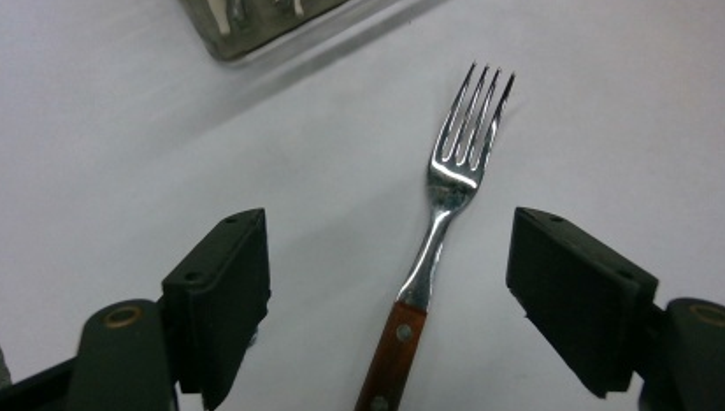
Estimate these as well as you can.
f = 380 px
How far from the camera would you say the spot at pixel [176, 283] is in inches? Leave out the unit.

2.6

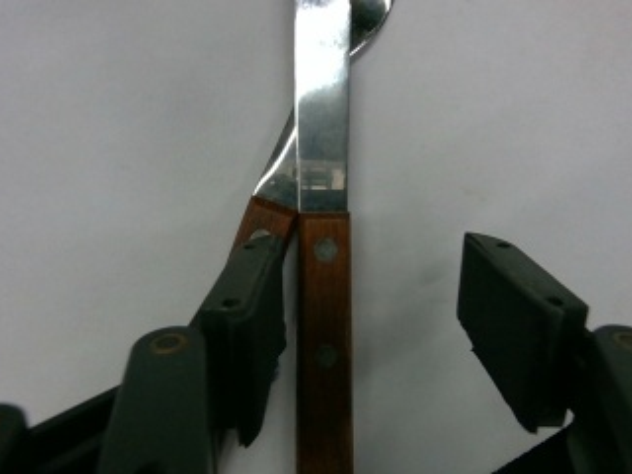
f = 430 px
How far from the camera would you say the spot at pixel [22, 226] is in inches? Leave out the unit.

4.7

